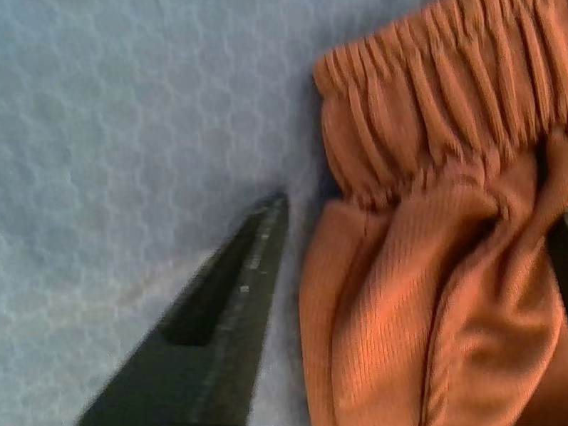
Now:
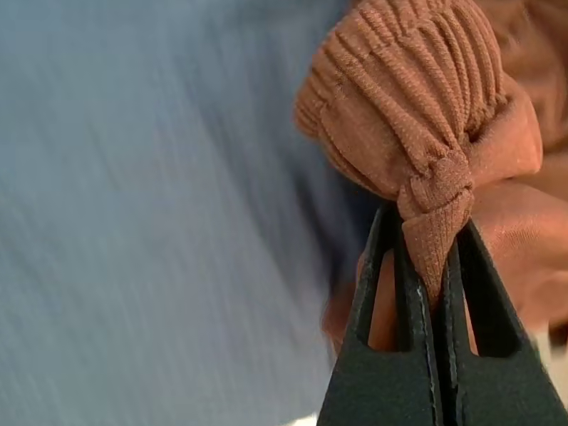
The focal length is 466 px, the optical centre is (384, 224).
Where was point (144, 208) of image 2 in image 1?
out of view
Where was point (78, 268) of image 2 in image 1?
out of view
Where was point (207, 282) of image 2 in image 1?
out of view
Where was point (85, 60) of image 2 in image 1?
out of view
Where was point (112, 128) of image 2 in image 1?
out of view
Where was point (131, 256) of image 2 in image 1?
out of view
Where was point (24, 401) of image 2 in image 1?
out of view
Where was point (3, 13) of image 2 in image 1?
out of view
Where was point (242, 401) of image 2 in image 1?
out of view
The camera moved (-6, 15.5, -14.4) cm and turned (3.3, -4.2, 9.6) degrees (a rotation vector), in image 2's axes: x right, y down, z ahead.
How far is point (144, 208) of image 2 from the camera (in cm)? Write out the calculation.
Match in image 1: out of view, so can't triangulate
Depth ≈ 20.6 cm
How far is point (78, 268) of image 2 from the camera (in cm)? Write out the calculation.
Match in image 1: out of view, so can't triangulate
Depth ≈ 20.3 cm
